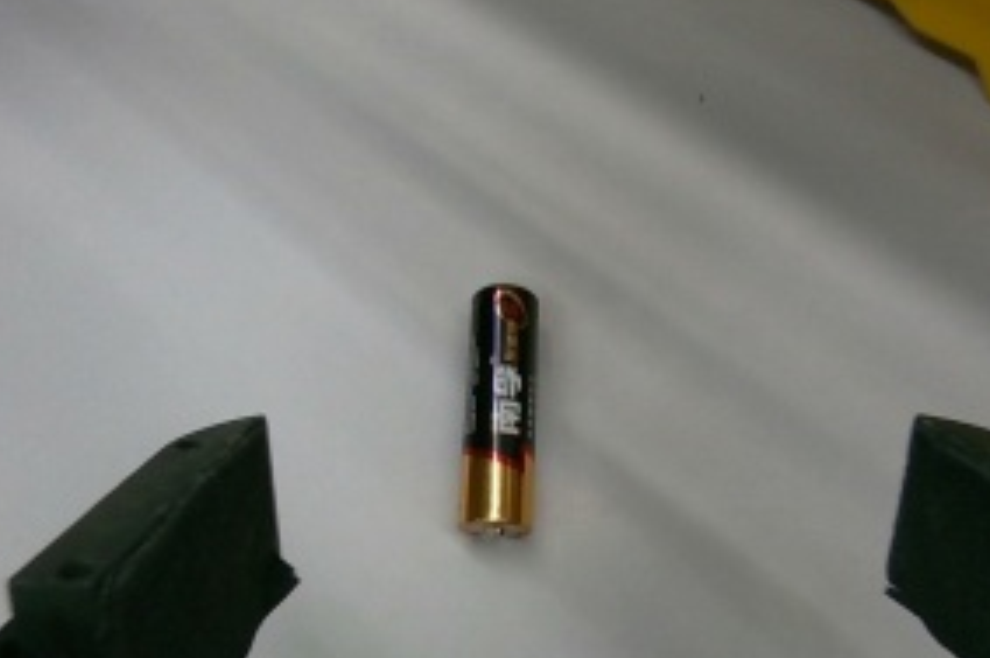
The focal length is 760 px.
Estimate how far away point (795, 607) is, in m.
0.139
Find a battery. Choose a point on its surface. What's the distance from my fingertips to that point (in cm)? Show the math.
Where the fingertips would meet: pixel (576, 464), depth: about 11.2 cm
Battery: pixel (505, 306), depth: about 15.4 cm
Ahead = object depth - fingertip depth = 15.4 - 11.2 = 4.2 cm
Right of the fingertips: about -1.1 cm
Down from the fingertips: about -2.9 cm
Distance = sqrt(ahead^2 + right^2 + down^2) = sqrt(4.2^2 + (-1.1)^2 + (-2.9)^2) = 5.2 cm
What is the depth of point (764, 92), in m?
0.183
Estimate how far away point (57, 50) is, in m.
0.205
